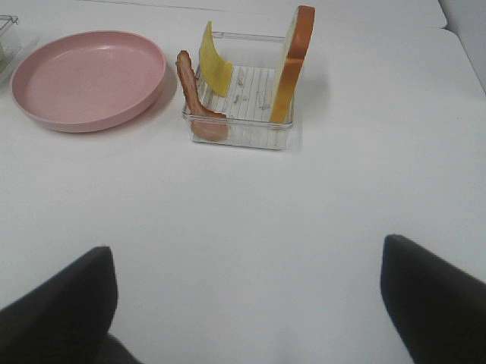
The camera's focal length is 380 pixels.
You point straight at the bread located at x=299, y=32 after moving 0.069 metres right and 0.063 metres up.
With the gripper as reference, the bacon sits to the left.
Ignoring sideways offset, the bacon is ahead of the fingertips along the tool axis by 0.349 metres.
